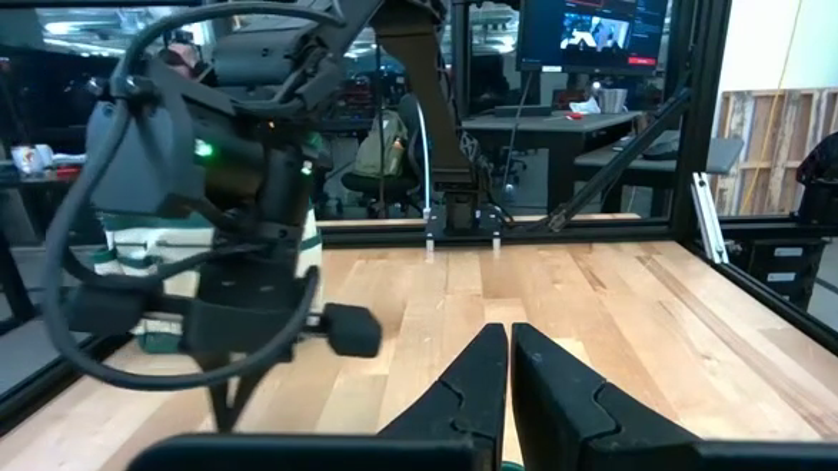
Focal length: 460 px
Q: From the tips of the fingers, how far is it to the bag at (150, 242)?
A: 418 millimetres.
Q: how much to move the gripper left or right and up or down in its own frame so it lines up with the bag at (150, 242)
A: Left: 289 millimetres; down: 68 millimetres.
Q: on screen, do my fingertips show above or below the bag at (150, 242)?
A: Below.
